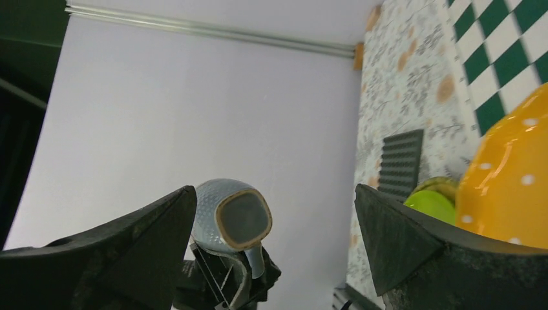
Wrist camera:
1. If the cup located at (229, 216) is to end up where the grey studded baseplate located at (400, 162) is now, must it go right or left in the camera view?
right
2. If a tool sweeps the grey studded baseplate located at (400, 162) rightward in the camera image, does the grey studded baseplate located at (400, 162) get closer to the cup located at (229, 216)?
no
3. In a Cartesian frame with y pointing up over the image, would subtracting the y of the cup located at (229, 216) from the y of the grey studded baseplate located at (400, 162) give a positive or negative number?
positive
